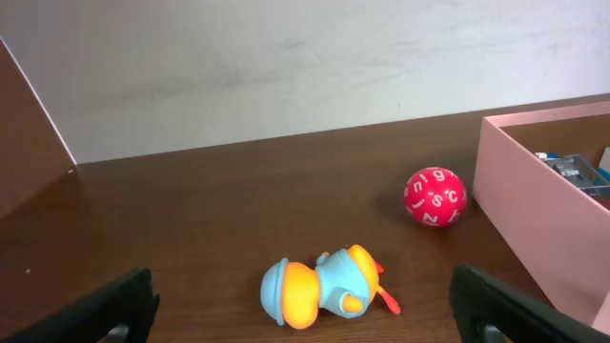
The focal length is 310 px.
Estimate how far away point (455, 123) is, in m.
0.562
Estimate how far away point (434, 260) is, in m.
0.304
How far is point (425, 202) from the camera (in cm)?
32.1
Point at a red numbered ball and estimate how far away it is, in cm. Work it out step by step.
Location: (434, 196)
Endpoints: (435, 167), (435, 226)
Apparent size = 226 - 167 = 59 px
Actual size ≈ 6.3 cm
Depth = focal length * actual size / apparent size = 310 * 6.3 / 59 = 33.1 cm
